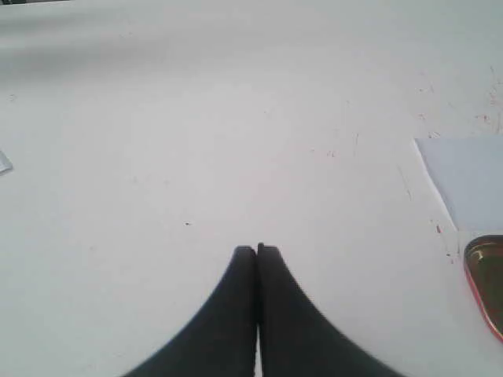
Give the straight-line distance between the paper at pixel (x=468, y=179) and the tool tip.
(a) 52 centimetres
(b) 27 centimetres
Answer: b
